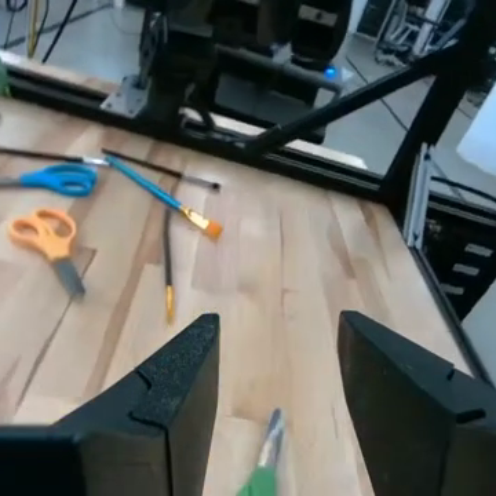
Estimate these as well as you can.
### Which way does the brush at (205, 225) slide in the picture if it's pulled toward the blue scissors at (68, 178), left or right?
Left.

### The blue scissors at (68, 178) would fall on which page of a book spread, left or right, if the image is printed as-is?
Left.

